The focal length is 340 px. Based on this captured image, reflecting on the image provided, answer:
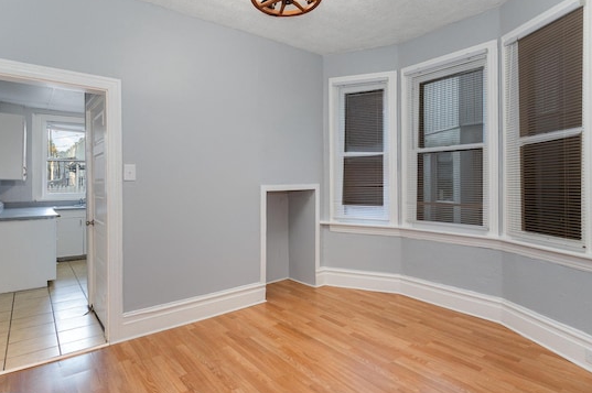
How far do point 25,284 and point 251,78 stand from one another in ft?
12.4

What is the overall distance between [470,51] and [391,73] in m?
0.89

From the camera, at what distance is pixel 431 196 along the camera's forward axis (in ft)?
12.0

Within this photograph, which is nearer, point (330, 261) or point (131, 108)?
point (131, 108)

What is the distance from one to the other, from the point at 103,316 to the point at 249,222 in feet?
5.07

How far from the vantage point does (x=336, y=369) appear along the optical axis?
241 centimetres

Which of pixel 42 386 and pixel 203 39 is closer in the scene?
pixel 42 386

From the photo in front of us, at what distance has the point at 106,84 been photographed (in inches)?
110

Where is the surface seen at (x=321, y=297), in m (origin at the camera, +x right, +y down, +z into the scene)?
(0.29, 1.13, 3.87)

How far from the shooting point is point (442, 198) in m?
3.56

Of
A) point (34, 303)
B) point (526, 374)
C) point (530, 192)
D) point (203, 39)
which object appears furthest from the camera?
point (34, 303)

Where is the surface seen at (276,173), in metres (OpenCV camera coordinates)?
(-0.22, -0.27, 3.88)

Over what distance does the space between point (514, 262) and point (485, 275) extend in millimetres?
338

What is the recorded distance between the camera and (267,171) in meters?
3.80

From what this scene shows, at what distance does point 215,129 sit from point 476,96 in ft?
8.42

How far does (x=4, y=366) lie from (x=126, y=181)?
59.4 inches

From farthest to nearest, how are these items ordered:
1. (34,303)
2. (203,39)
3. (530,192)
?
1. (34,303)
2. (203,39)
3. (530,192)

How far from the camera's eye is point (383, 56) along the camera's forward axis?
3.92 meters

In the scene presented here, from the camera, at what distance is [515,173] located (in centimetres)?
291

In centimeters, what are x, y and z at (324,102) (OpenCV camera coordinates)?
(37, -118, 426)

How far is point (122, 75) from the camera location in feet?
9.41

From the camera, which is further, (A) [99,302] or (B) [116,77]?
(A) [99,302]

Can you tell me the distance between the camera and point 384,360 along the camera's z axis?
250cm
